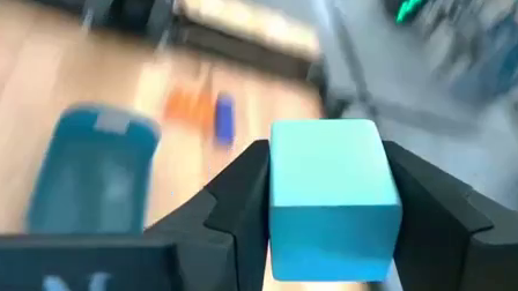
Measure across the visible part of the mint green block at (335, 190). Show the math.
Actual size ≈ 4.2 cm
Endpoints: (335, 119), (335, 281)
Apparent size = 281 - 119 = 162 px
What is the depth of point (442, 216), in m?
0.068
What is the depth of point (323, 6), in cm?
292.8
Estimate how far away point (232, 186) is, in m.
0.077
